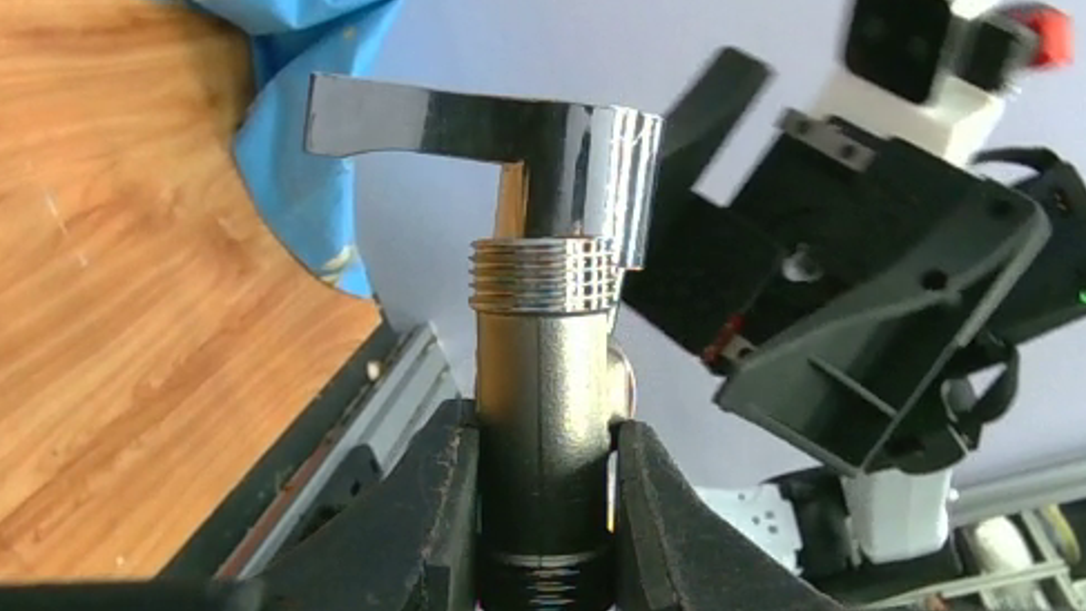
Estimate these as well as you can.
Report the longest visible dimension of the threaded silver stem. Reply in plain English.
The maximum extent of the threaded silver stem is roughly 19mm.
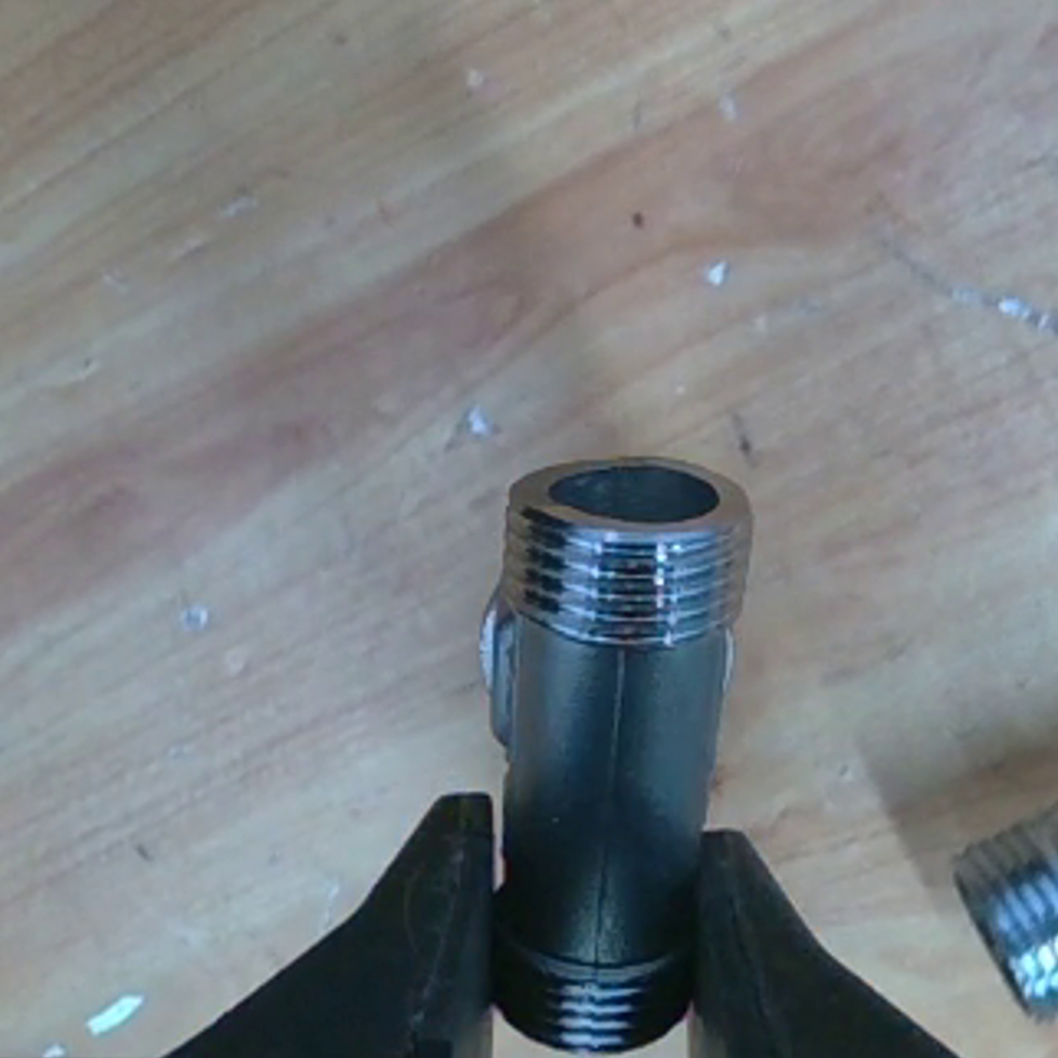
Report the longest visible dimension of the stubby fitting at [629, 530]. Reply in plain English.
The maximum extent of the stubby fitting at [629, 530] is roughly 53mm.
